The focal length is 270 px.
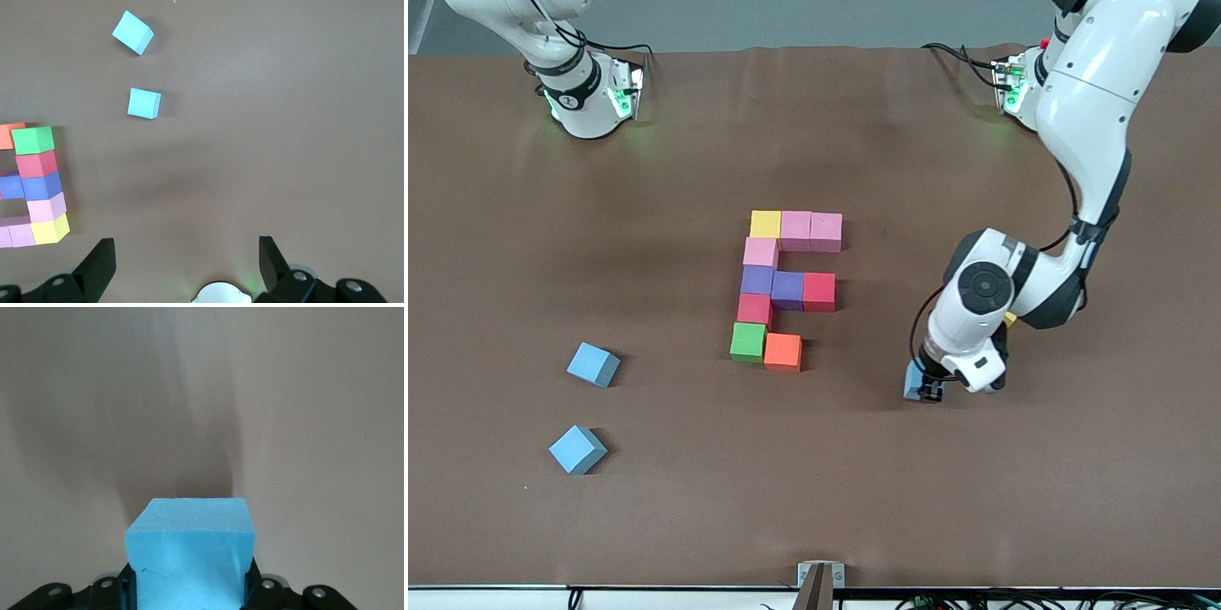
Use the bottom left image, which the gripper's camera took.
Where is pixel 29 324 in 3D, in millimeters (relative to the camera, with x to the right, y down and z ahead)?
(-103, -80, 168)

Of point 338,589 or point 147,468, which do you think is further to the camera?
point 338,589

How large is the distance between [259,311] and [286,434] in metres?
0.08

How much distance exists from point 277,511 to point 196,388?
0.11 m

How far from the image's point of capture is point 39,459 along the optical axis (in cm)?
18.1

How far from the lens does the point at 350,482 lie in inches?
8.00

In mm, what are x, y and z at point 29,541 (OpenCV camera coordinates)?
(-118, 57, 189)

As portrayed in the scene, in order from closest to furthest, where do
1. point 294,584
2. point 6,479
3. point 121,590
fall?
point 121,590 < point 6,479 < point 294,584

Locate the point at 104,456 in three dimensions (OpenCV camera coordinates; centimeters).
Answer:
(-6.5, -0.2, 18.4)

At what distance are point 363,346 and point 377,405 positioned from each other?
43mm

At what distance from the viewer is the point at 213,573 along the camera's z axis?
0.12 metres

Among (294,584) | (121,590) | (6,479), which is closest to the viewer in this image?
(121,590)

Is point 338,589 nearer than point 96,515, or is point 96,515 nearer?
point 96,515

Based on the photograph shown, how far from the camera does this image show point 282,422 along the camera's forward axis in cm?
19.1

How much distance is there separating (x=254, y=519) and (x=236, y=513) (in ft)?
0.21

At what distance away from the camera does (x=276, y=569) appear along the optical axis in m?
0.21

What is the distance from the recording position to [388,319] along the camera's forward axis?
0.610ft

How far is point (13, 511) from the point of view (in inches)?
7.29

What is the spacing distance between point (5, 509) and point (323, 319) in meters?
0.25

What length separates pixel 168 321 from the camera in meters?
0.17

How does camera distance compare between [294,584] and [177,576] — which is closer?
[177,576]

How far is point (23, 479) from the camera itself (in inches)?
7.17

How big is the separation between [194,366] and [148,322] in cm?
3.8
